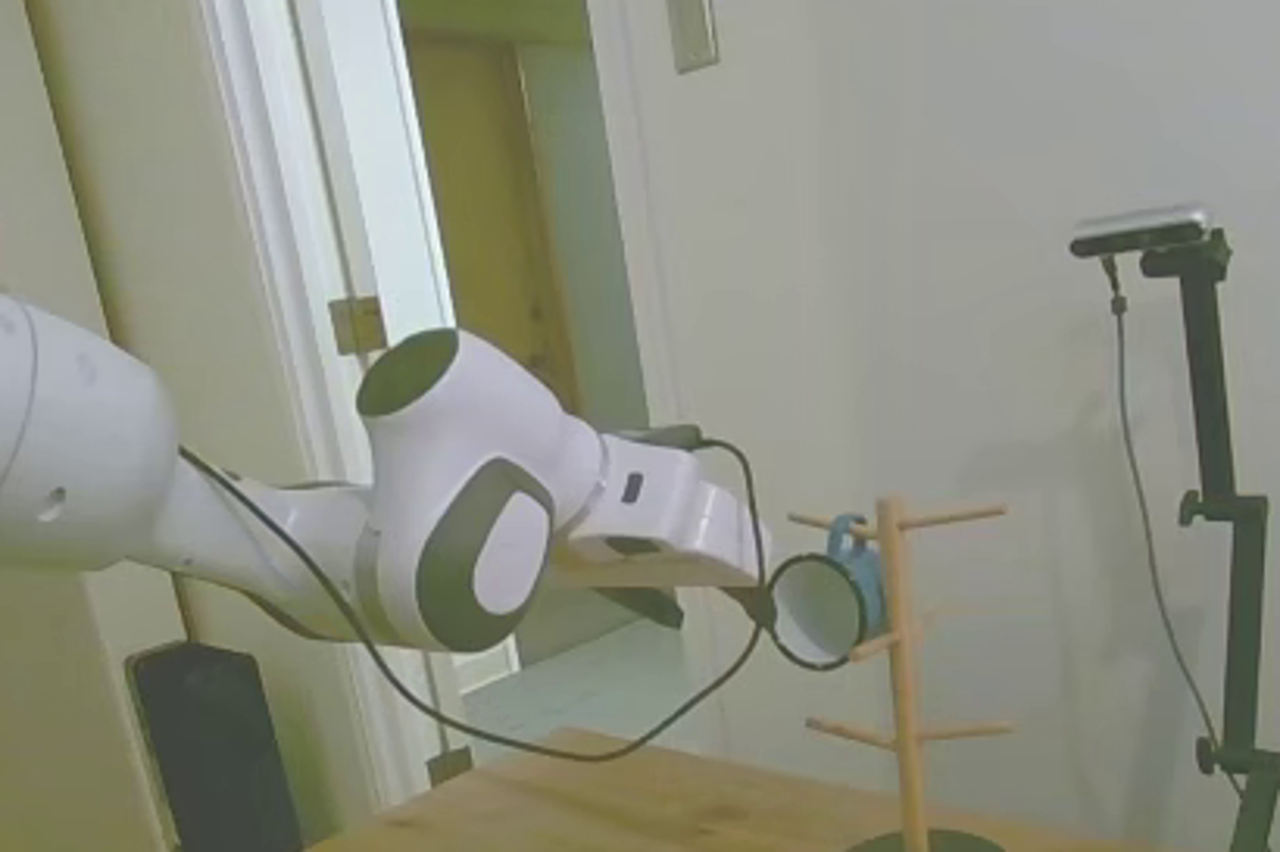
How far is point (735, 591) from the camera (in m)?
0.85
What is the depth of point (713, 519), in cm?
76.8
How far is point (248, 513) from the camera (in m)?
0.68
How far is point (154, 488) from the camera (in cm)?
52.1
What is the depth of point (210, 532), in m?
0.66
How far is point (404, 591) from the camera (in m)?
0.66
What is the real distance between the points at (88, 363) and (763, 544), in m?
0.42
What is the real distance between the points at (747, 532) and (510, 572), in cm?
17.3
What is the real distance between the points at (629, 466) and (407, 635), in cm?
17.6
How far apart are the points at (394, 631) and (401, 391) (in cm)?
13.3
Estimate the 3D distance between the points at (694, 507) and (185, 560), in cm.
29.2
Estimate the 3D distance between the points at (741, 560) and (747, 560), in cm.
0.7
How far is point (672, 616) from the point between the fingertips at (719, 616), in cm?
4.0
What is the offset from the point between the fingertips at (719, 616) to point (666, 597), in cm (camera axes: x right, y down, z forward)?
-4.1, -1.4, 0.9
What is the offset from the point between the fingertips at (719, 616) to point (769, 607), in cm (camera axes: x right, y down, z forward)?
3.8, -0.8, -3.2
